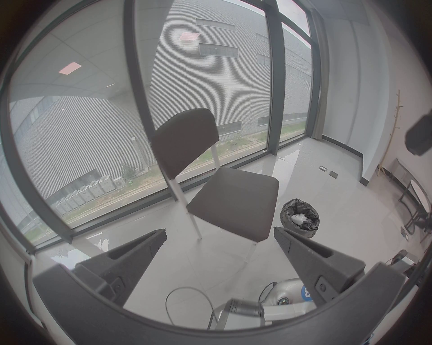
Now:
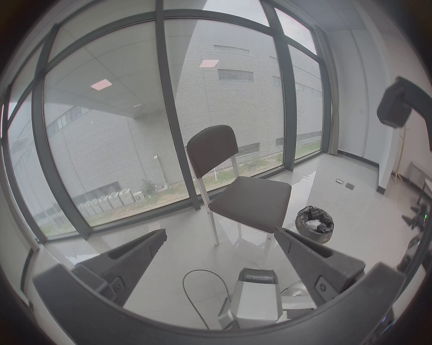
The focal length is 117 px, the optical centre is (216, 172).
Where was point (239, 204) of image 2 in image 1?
[221, 207]
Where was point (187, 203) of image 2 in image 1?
[167, 193]
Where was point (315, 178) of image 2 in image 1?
[298, 164]
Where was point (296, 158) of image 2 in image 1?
[280, 141]
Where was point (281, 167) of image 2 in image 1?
[265, 150]
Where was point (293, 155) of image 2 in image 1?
[278, 139]
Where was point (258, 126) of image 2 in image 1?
[243, 107]
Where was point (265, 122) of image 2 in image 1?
[250, 103]
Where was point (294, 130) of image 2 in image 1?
[281, 114]
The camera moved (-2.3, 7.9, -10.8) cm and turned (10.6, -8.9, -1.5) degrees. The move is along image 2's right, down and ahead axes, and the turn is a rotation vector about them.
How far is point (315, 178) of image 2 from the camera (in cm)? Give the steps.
Same point in image 1: (298, 164)
Lens distortion: too large to triangulate
Estimated depth ~ 132.1 cm
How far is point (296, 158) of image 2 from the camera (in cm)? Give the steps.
Same point in image 1: (280, 141)
Lens distortion: too large to triangulate
Estimated depth ~ 181.4 cm
